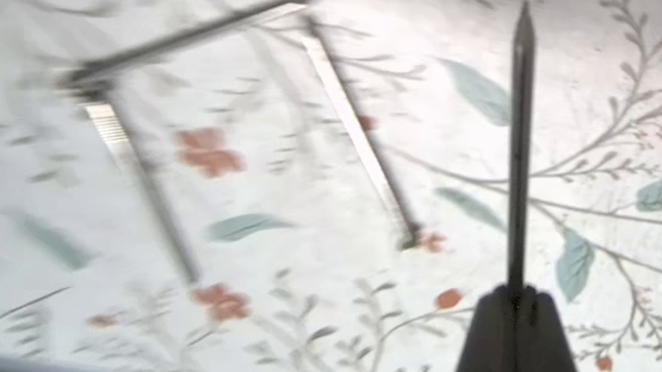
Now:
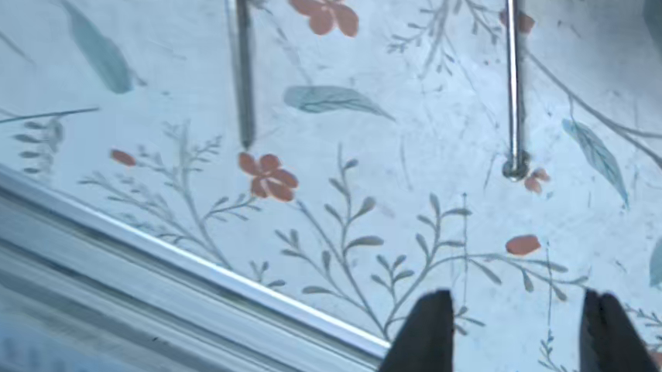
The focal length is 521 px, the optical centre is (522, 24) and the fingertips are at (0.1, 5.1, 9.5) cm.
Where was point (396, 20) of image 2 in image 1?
[268, 149]
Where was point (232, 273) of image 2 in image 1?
out of view
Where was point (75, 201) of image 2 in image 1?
[78, 368]
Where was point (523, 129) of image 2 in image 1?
[404, 205]
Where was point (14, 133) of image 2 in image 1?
[8, 326]
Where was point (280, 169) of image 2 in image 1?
[230, 293]
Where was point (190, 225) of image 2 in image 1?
[177, 360]
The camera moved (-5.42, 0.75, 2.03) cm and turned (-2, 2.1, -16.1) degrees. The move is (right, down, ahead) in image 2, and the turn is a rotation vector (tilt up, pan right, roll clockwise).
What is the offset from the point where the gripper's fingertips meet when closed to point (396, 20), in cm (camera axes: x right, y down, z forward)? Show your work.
In image 1: (268, 149)
Lens distortion: small
Corrected for the turn = (268, 149) rotated by (2, -2.1, 16.1) degrees = (223, 54)
Disparity in x = 223 - 396 = -173 px
Pixels from centre = 223 - 522 = -299 px
Depth = (focal length * move right - pixels from centre * move ahead) / disparity = (521 * (-5.42) - (-299) * 2.03) / (-173) = (-2823.82 - (-606.97)) / (-173) = -2216.85 / (-173) = 12.8 cm
Right of the camera = (x - centre x) * depth / focal length = (396 - 522) * 12.8 / 521 = -3.1 cm
Down from the camera = (y - centre y) * depth / focal length = (20 - 24) * 12.8 / 521 = -0.1 cm
From the fingertips = (right, down, depth) - fingertips = (-3.1, -0.1, 12.8) - (0.1, 5.1, 9.5) = (-3.2, -5.2, 3.3) cm
Would the fingertips close on that exact spot? no
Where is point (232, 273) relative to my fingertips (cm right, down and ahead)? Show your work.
In image 1: out of view, so can't triangulate
Estimated depth ≈ 18.6 cm
Right of the camera ≈ -10.4 cm
Down from the camera ≈ 8.3 cm
From the fingertips = (right, down, depth) - fingertips = (-10.4, 8.3, 18.6) - (0.1, 5.1, 9.5) = (-10.5, 3.2, 9.1) cm
Would the fingertips close on that exact spot? no
